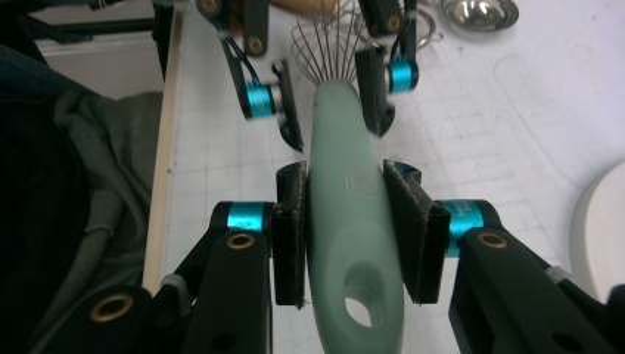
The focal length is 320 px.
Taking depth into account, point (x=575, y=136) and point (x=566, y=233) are 88 mm apart.
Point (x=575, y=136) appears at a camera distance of 242 mm.
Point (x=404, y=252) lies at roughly 81 mm from the camera.
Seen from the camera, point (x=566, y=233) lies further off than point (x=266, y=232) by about 125 mm.
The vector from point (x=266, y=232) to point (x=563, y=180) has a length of 237 mm.
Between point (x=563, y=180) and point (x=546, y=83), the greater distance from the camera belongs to point (x=546, y=83).
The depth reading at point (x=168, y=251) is 197 mm.
